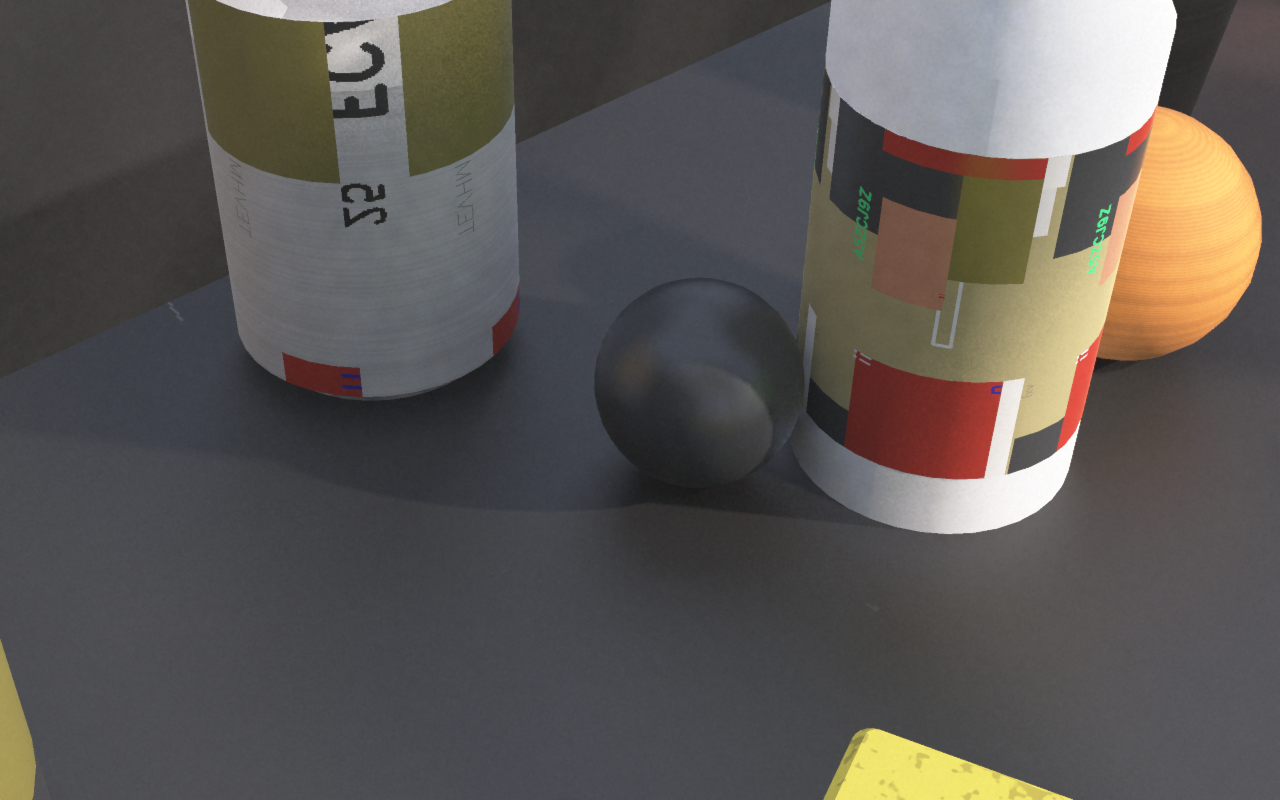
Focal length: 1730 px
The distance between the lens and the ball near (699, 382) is 13.0 in.
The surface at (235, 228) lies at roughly 14.0 in from the camera.
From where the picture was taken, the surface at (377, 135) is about 13.0 in away.
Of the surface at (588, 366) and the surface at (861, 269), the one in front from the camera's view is the surface at (861, 269).
